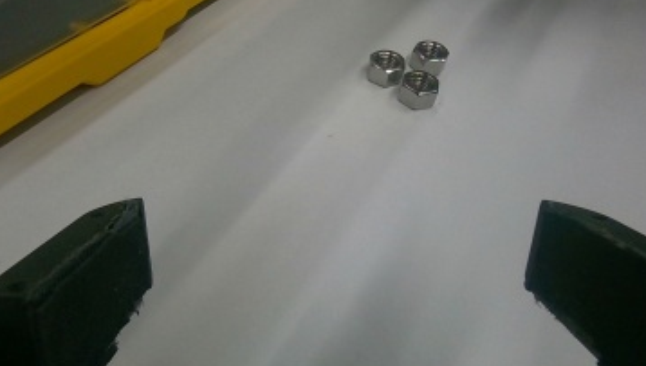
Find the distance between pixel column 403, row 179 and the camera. 0.204 m
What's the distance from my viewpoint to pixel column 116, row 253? 0.073 m
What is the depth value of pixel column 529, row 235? 0.190 m
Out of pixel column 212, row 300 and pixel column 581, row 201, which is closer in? pixel column 212, row 300
